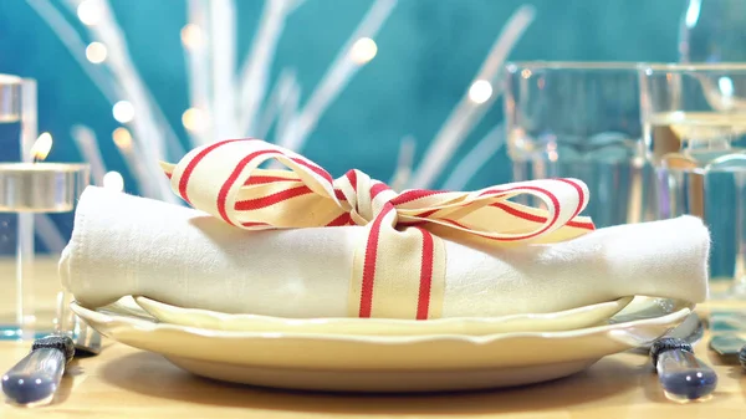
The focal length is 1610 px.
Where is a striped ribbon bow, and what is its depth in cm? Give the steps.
Position in the image: (382, 214)
Edge pixels: (173, 184), (591, 229)
Apparent size = √((591 − 173)² + (229 − 184)²) = 420 px
Physical size ≈ 16.6 cm
Depth = focal length × physical size / apparent size = 1610 × 16.6 / 420 = 63.6 cm
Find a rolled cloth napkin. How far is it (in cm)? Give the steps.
Position in the image: (363, 245)
Edge pixels: (75, 235), (706, 260)
Apparent size = √((706 − 75)² + (260 − 235)²) = 631 px
Physical size ≈ 24.7 cm
Depth = focal length × physical size / apparent size = 1610 × 24.7 / 631 = 63.0 cm
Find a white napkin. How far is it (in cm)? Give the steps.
Position in the image: (323, 266)
Edge pixels: (60, 261), (706, 271)
Apparent size = √((706 − 60)² + (271 − 261)²) = 646 px
Physical size ≈ 25.2 cm
Depth = focal length × physical size / apparent size = 1610 × 25.2 / 646 = 62.8 cm
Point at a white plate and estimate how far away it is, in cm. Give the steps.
Position in the image: (389, 353)
Edge pixels: (96, 328), (688, 313)
Apparent size = √((688 − 96)² + (328 − 313)²) = 592 px
Physical size ≈ 21.8 cm
Depth = focal length × physical size / apparent size = 1610 × 21.8 / 592 = 59.3 cm
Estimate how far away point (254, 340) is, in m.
0.577
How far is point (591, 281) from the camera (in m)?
0.632
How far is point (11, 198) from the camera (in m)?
0.770
